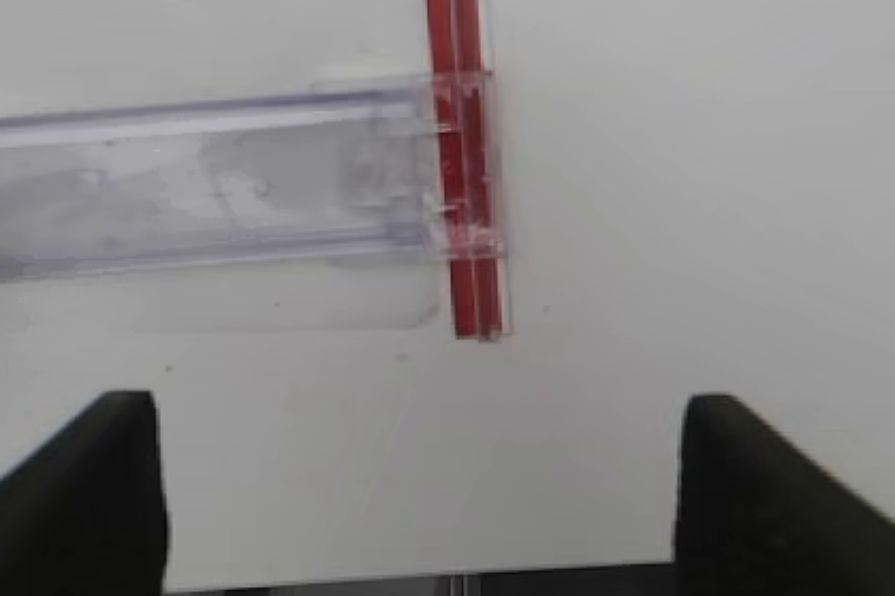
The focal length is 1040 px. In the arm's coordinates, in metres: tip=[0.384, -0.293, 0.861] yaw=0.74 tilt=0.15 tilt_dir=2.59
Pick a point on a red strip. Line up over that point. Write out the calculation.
Red strip: pixel (451, 5)
Spot straight below the gripper: (438, 236)
Offset right in the picture ~ 0.002 m
Offset up in the picture ~ 0.047 m
Picture right, in the arm's axes = (cos(yaw), sin(yaw)) = (cos(0.74), sin(0.74)) = (0.738, 0.674)
Picture up, in the arm's axes = (-sin(yaw), cos(yaw)) = (-0.674, 0.738)
Move = offset right * picture right + offset up * picture up = 0.002 * (0.738, 0.674) + 0.047 * (-0.674, 0.738) = (-0.030, 0.036) m
Target = tip + move = (0.384, -0.293) + (-0.030, 0.036) = (0.354, -0.257) m
Length of the move = sqrt((-0.030)**2 + 0.036**2) = 0.047 m
Lined up already (within 0.02 m)? 0.047 >= 0.02, so no
